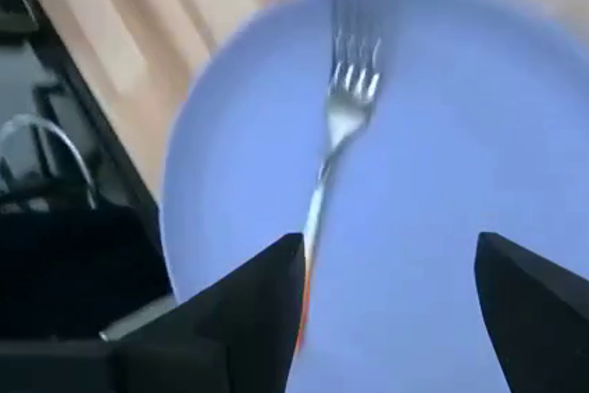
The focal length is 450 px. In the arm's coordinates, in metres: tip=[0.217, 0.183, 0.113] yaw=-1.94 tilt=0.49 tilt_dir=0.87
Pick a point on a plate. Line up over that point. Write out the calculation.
Plate: pixel (496, 132)
Spot straight below the gripper: (486, 169)
Error right in the picture ≈ 0.004 m
Error up in the picture ≈ 0.019 m
Picture right, in the arm's axes = (cos(yaw), sin(yaw)) = (cos(-1.94), sin(-1.94)) = (-0.361, -0.933)
Picture up, in the arm's axes = (-sin(yaw), cos(yaw)) = (0.933, -0.361)
Move = error right × picture right + error up × picture up = 0.004 × (-0.361, -0.933) + 0.019 × (0.933, -0.361) = (0.016, -0.011) m
Target = tip + move = (0.217, 0.183) + (0.016, -0.011) = (0.233, 0.172) m
Length of the move = √(0.016² + (-0.011)²) = 0.019 m
Already lined up (within 0.02 m)? 0.019 < 0.02, so yes
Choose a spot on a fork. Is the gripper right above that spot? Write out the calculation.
Fork: pixel (346, 89)
Spot straight below the gripper: (486, 169)
Error right in the picture ≈ -0.072 m
Error up in the picture ≈ 0.037 m
Picture right, in the arm's axes = (cos(yaw), sin(yaw)) = (cos(-1.94), sin(-1.94)) = (-0.361, -0.933)
Picture up, in the arm's axes = (-sin(yaw), cos(yaw)) = (0.933, -0.361)
Move = error right × picture right + error up × picture up = -0.072 × (-0.361, -0.933) + 0.037 × (0.933, -0.361) = (0.061, 0.054) m
Target = tip + move = (0.217, 0.183) + (0.061, 0.054) = (0.278, 0.237) m
Length of the move = √(0.061² + 0.054²) = 0.081 m
Lined up (within 0.02 m)? 0.081 ≥ 0.02, so no
